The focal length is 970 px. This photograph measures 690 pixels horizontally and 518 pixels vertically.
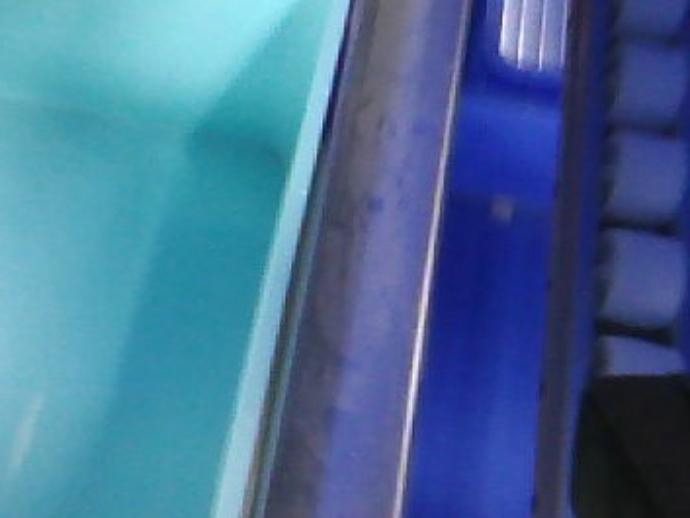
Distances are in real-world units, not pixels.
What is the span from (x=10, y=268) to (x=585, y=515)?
8.31 inches

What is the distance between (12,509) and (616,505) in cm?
20.3

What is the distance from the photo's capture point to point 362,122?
11.51 inches

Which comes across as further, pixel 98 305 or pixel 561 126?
pixel 561 126

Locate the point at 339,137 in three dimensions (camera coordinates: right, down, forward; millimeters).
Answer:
(-2, -36, 287)

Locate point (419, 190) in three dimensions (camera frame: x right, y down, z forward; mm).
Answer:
(22, -21, 296)

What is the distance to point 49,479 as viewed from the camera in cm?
26.7

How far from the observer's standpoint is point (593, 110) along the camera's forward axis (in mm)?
348

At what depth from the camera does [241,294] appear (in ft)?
0.97

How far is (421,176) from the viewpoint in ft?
0.97

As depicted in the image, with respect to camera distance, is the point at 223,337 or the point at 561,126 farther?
the point at 561,126

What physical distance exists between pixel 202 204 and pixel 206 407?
6.4cm

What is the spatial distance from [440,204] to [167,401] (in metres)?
0.10

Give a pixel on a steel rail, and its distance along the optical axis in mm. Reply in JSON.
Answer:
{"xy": [366, 333], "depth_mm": 278}

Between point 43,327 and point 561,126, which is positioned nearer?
point 43,327

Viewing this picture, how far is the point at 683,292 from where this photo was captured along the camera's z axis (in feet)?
1.03

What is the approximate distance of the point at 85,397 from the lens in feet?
0.90

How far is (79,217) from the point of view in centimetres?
29.3
